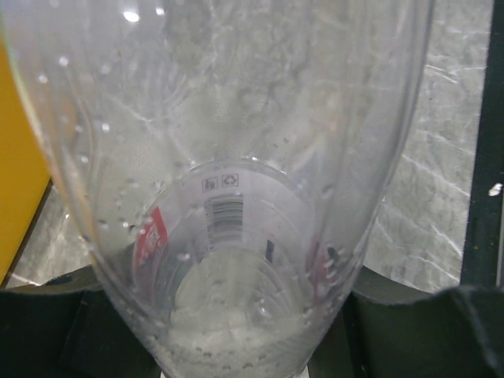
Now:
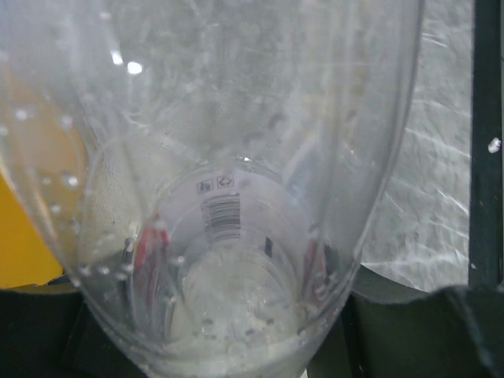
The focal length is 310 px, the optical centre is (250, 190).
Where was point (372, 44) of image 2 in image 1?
[382, 68]
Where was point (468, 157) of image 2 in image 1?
[467, 196]
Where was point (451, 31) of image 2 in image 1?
[463, 68]
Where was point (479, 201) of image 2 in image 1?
[474, 245]
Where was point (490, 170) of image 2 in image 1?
[488, 214]
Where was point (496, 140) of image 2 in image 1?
[497, 185]
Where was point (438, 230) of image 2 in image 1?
[427, 268]
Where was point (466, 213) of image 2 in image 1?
[459, 255]
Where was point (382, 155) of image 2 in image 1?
[378, 180]
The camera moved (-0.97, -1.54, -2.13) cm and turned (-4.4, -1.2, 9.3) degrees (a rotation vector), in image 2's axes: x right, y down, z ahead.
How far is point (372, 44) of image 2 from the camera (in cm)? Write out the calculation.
In image 1: (382, 68)
Lens distortion: small
Without the rotation = (382, 68) rotated by (4.4, 1.2, -9.3) degrees = (370, 17)
Disparity in y = 17 - 44 = -27 px
Pixels from centre = 17 - 190 = -173 px
Depth = (focal length * move down - pixels from centre * move ahead) / disparity = (310 * (-1.54) - (-173) * (-2.13)) / (-27) = (-477.4 - 368.49) / (-27) = -845.89 / (-27) = 31.3 cm
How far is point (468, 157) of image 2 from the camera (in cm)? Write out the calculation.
In image 1: (467, 196)
Lens distortion: small
Without the rotation = (467, 196) rotated by (4.4, 1.2, -9.3) degrees = (474, 136)
Disparity in y = 136 - 157 = -21 px
Pixels from centre = 136 - 190 = -54 px
Depth = (focal length * move down - pixels from centre * move ahead) / disparity = (310 * (-1.54) - (-54) * (-2.13)) / (-21) = (-477.4 - 115.02) / (-21) = -592.42 / (-21) = 28.2 cm
